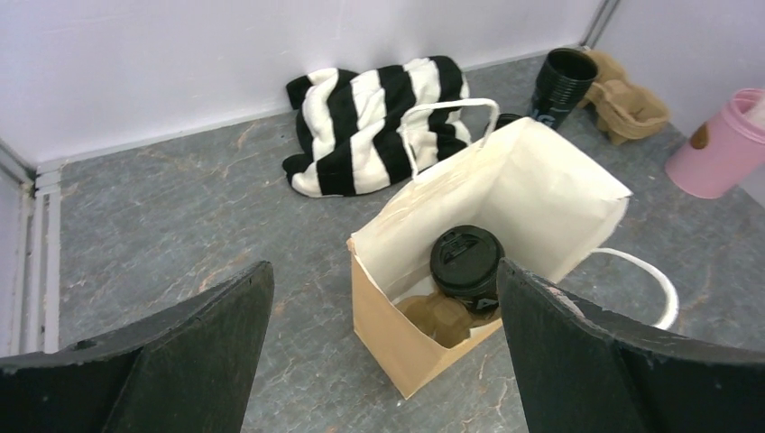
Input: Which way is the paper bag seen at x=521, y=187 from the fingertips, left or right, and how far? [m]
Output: Lining my fingers up with the paper bag seen at x=521, y=187 takes a sideways move of 0.146m right.
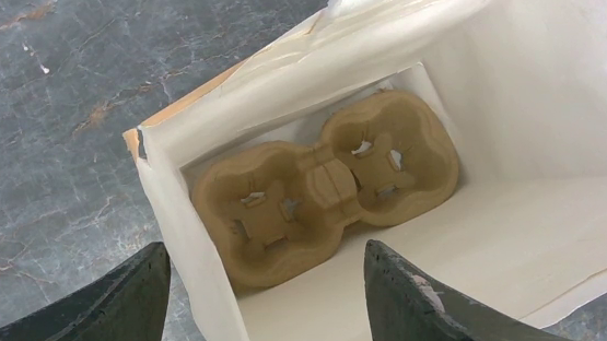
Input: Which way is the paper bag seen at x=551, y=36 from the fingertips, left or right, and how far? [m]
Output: Lining my fingers up with the paper bag seen at x=551, y=36 takes a sideways move of 0.152m right.
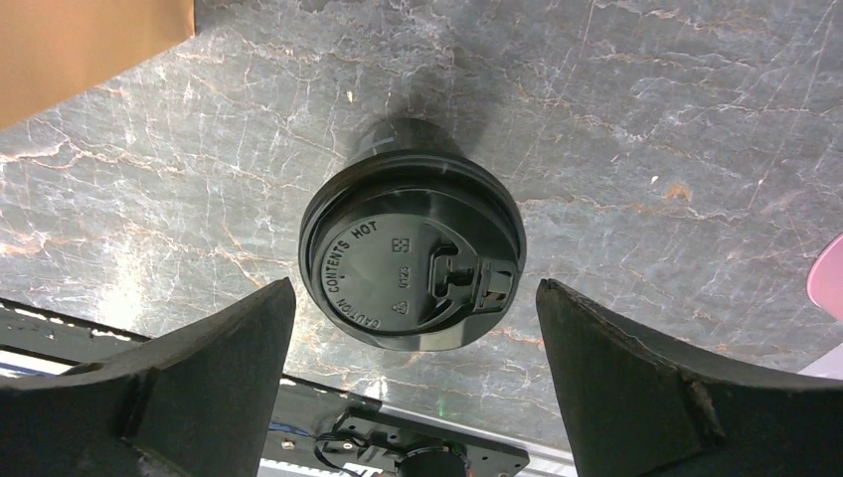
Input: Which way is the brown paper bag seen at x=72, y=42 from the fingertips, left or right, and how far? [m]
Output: Lining my fingers up with the brown paper bag seen at x=72, y=42 takes a sideways move of 0.095m left.
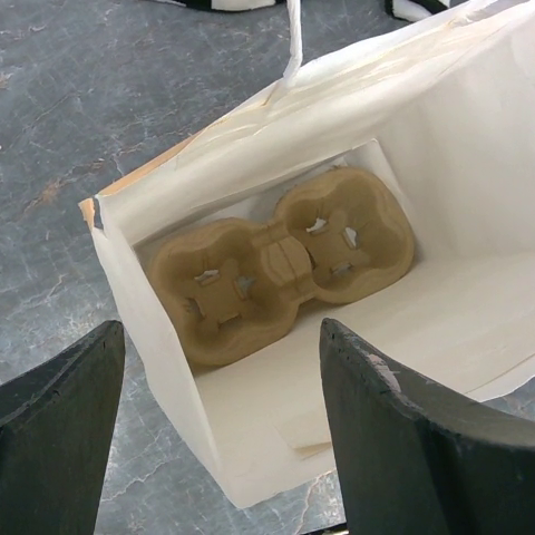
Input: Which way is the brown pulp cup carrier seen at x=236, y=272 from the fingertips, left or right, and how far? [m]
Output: Lining my fingers up with the brown pulp cup carrier seen at x=236, y=272 takes a sideways move of 0.010m right.
